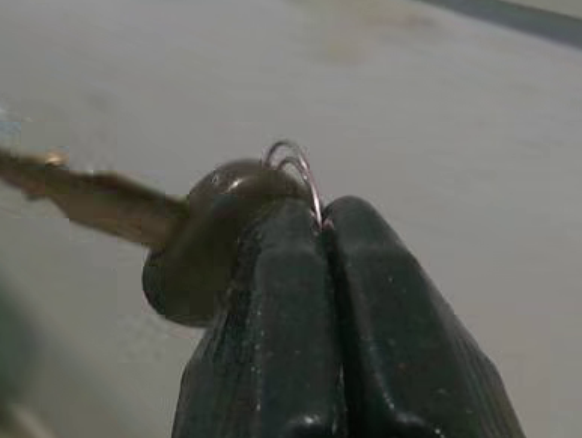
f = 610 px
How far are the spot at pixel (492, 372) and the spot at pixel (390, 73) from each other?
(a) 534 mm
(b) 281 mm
(b)
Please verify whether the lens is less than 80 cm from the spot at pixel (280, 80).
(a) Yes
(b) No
(a)
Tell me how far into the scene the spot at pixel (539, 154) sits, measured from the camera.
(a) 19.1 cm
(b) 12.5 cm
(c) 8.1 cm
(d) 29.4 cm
(d)
